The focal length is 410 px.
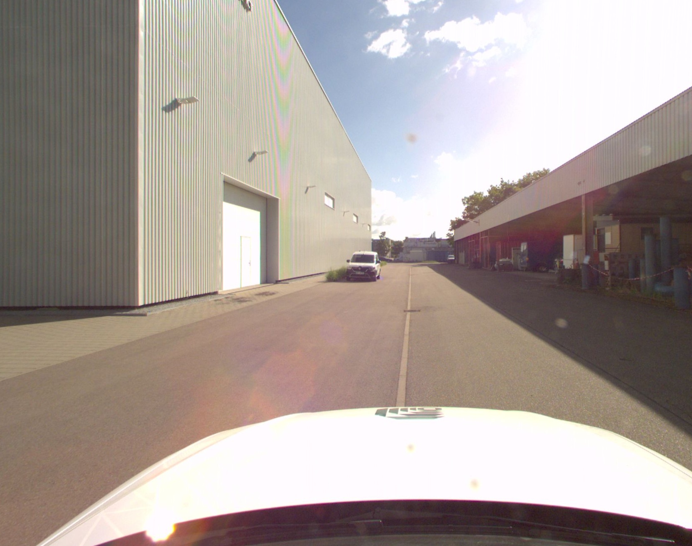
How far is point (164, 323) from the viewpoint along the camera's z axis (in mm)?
9587

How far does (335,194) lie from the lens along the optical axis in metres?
37.6

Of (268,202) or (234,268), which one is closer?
(234,268)

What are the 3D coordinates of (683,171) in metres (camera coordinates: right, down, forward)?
(15.76, -4.66, 16.78)

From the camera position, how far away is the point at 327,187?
34060 mm

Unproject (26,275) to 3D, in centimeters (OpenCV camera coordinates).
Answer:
(-802, 2, 1176)

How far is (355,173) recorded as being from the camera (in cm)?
5008

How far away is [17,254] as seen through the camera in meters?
11.7

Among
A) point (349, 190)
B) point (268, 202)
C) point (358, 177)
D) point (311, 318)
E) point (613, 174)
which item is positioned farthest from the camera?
point (358, 177)

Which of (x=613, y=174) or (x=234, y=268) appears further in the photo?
(x=234, y=268)

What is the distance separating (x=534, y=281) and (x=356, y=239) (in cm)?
3256

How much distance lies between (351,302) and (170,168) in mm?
6741

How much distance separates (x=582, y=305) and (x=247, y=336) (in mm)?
8635

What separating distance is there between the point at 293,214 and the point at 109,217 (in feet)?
45.3

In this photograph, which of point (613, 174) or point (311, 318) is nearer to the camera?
point (311, 318)

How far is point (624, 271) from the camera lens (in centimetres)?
1419

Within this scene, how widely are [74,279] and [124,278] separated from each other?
4.20 feet

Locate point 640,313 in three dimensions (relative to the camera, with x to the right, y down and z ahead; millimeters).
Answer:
(6820, 949, 8616)

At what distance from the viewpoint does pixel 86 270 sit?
11.5 m

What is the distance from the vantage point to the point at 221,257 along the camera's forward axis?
1575 centimetres

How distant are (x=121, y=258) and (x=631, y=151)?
15.5m

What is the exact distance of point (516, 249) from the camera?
108 feet

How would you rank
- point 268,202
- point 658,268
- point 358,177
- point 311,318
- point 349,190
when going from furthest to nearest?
point 358,177 → point 349,190 → point 268,202 → point 658,268 → point 311,318
